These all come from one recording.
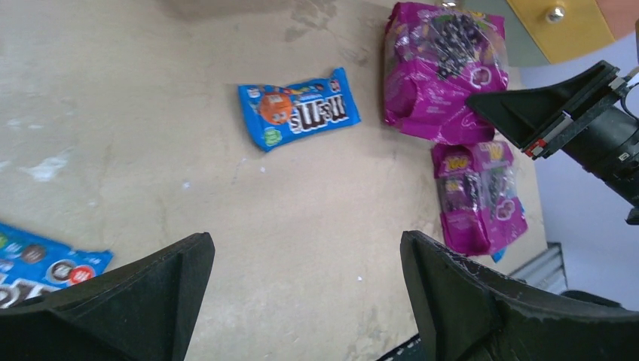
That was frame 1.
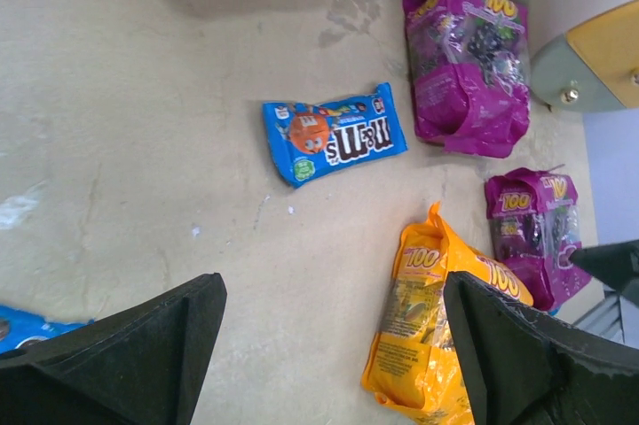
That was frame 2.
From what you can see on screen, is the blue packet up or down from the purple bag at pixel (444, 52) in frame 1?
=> down
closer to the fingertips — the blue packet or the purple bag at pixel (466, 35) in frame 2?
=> the blue packet
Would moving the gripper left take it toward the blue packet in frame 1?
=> yes
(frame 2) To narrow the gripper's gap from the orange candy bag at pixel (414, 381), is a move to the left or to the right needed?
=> right
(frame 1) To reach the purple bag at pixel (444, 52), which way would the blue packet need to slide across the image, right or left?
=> right
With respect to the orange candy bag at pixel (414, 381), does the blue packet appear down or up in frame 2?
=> up
